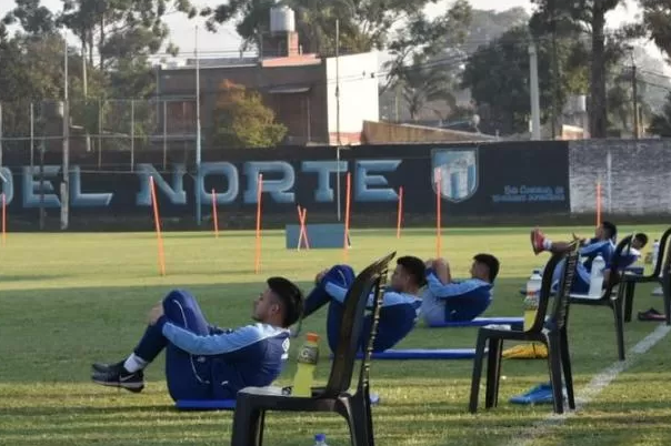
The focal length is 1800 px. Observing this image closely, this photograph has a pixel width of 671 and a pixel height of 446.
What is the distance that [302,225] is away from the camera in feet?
131

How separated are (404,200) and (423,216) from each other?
36.4 inches

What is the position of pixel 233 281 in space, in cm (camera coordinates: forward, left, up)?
(2681, 151, -87)

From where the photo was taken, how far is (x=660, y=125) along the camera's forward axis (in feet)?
230

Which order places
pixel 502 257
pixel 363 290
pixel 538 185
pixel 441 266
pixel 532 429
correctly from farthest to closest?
1. pixel 538 185
2. pixel 502 257
3. pixel 441 266
4. pixel 532 429
5. pixel 363 290

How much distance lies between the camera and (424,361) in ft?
47.2

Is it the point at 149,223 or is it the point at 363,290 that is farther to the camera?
the point at 149,223

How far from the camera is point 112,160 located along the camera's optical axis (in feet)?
218

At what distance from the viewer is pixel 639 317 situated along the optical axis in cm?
1845

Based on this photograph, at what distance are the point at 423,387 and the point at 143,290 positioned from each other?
12.5 meters

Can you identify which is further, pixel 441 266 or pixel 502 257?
pixel 502 257

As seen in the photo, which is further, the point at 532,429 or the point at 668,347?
the point at 668,347

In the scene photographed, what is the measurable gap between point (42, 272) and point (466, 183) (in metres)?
31.9

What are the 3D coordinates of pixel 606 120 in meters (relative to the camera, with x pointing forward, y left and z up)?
(67.52, -10.03, 3.81)

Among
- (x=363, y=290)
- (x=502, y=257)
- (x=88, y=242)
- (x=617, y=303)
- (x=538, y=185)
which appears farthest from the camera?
(x=538, y=185)

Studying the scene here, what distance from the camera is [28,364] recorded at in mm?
14290

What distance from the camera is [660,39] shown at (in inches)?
2683

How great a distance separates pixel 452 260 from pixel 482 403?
21967 mm

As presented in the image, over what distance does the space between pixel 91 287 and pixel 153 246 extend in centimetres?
1802

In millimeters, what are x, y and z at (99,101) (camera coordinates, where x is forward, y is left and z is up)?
(68113, 8939, 4611)

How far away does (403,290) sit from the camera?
15556 mm

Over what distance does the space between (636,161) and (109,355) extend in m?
48.7

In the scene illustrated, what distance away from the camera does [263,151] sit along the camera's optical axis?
212ft
